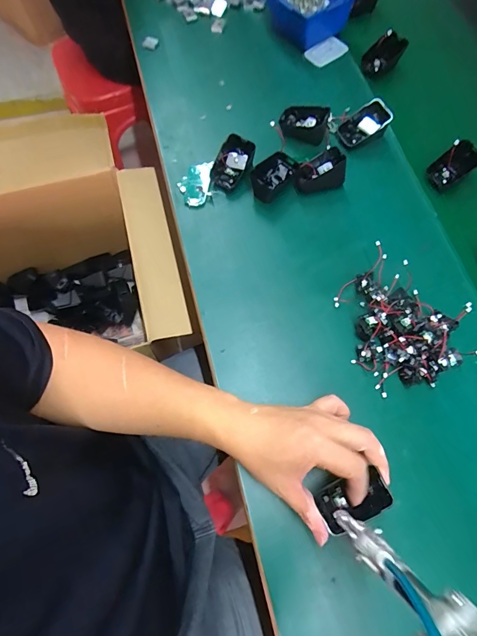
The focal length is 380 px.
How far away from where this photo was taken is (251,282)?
1.590ft

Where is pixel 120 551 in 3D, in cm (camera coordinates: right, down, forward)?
(-10.5, 20.8, 33.6)

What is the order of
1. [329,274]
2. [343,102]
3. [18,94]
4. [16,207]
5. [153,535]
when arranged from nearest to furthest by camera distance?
1. [153,535]
2. [329,274]
3. [343,102]
4. [16,207]
5. [18,94]

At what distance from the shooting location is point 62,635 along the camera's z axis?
242 mm

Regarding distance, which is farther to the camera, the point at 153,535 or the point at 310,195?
the point at 310,195

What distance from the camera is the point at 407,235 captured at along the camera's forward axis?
50.1 cm

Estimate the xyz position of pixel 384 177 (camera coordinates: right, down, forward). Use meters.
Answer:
(0.207, -0.199, 0.530)

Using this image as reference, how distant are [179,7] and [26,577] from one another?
80.3 centimetres

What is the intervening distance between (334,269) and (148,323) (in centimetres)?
37.1

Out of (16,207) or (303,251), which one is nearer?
(303,251)

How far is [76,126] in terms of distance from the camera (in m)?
0.723

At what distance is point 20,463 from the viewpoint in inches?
10.62

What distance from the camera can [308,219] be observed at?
517mm

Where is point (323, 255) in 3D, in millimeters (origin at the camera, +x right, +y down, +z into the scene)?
(113, -83, 497)

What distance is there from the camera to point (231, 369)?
0.444 meters

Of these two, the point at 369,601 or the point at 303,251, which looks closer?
the point at 369,601

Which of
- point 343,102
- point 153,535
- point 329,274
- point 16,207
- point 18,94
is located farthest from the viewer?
point 18,94

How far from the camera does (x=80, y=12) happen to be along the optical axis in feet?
2.568

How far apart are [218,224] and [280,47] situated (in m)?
0.363

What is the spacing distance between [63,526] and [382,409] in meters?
0.332

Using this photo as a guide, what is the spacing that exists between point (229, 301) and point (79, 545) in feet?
0.955

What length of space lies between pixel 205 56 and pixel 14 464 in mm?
635

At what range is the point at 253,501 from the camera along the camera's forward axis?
0.402 metres
